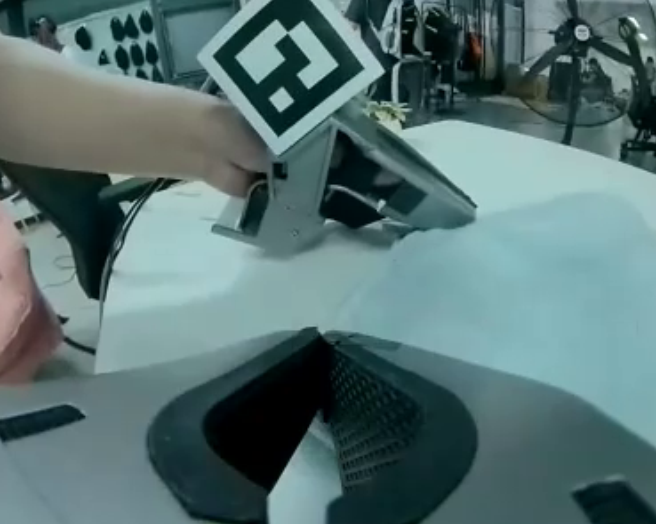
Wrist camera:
* **farther from lens, point column 358, row 290 or point column 562, row 198:** point column 562, row 198
* **farther from lens, point column 509, row 198 or point column 374, row 109:** point column 374, row 109
* **farther from lens, point column 568, row 180 or point column 246, row 146:** point column 568, row 180
* **sensor-to-point column 459, row 206 distance (cm):** 16.2
* **3D dist point column 459, row 206 to point column 568, row 180 (cm):** 26.9
* **real distance point column 374, row 109 to point column 358, row 290 (cm):** 34.8
